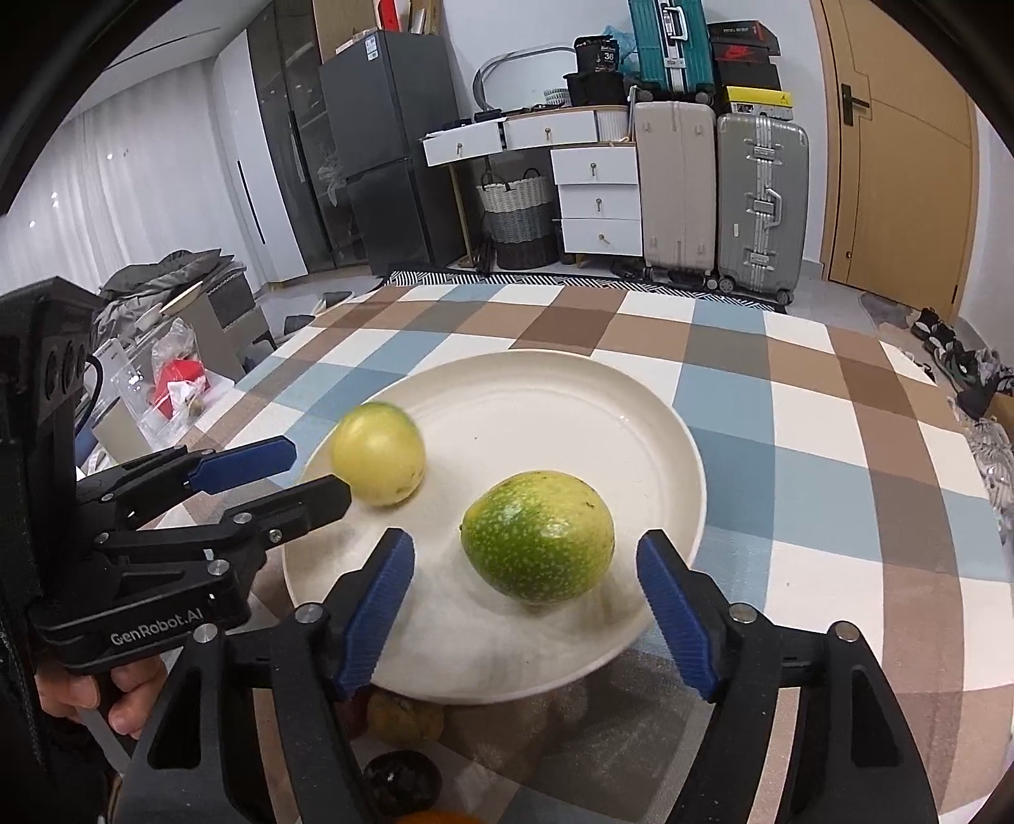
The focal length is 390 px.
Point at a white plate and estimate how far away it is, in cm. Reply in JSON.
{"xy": [539, 393], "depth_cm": 22.9}
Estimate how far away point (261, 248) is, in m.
2.427
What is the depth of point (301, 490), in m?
0.126
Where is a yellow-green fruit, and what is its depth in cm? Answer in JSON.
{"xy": [378, 454], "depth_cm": 17.2}
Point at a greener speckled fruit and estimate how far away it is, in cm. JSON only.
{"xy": [537, 536], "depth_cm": 11.7}
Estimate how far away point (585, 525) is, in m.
0.121
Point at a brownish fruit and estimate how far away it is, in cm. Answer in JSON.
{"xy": [405, 720], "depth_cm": 9.6}
